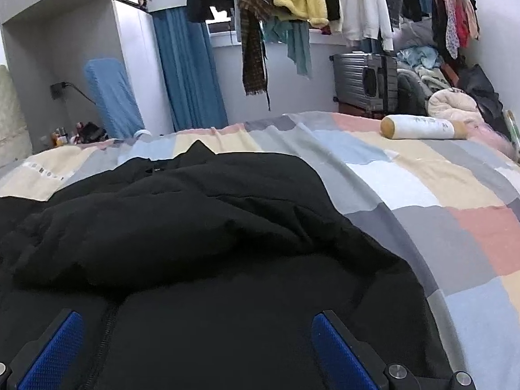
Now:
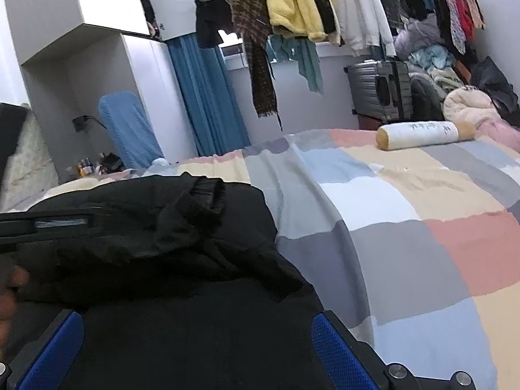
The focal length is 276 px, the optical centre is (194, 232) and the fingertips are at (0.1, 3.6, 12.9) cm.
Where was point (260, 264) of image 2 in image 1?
[339, 240]
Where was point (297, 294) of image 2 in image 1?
[390, 271]
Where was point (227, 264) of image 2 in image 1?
[306, 239]
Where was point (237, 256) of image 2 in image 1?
[315, 230]
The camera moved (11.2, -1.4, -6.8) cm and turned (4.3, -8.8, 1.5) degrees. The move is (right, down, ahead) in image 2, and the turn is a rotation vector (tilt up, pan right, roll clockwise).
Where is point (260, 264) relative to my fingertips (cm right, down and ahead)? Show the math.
Match in image 1: (339, 240)
Lens distortion: too large to triangulate
Depth ~ 28.4 cm
Right of the camera ~ 6.9 cm
Down from the camera ~ 3.5 cm
From the fingertips = (right, down, depth) - fingertips = (6.9, 3.5, 28.4) - (0.1, 3.6, 12.9) = (6.8, -0.1, 15.5) cm
Is that point where the fingertips would close? no
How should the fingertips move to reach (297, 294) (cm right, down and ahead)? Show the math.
Match in image 1: (390, 271)
Lens distortion: too large to triangulate
Depth ~ 24.0 cm
Right of the camera ~ 9.6 cm
Down from the camera ~ 5.8 cm
From the fingertips = (right, down, depth) - fingertips = (9.6, 5.8, 24.0) - (0.1, 3.6, 12.9) = (9.5, 2.2, 11.1) cm
Is that point where the fingertips would close? no
